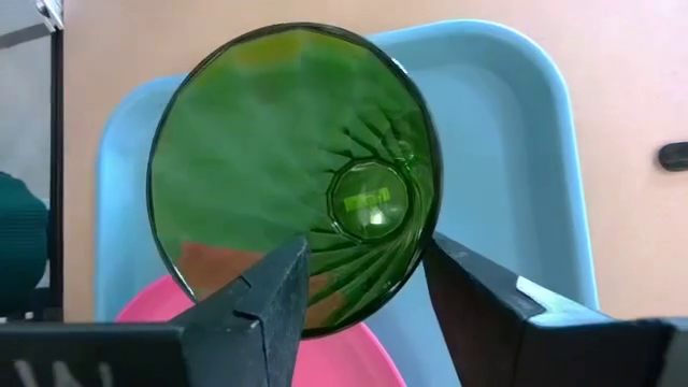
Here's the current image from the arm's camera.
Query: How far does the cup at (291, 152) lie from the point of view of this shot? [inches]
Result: approx. 4.7 inches
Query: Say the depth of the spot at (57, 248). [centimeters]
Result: approx. 32.3 centimeters
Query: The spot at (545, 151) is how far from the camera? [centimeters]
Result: approx. 21.7 centimeters
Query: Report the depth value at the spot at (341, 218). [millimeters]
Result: approx. 120 millimeters
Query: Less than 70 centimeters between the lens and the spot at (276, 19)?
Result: yes
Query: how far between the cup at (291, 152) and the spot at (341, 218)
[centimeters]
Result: approx. 2.8 centimeters
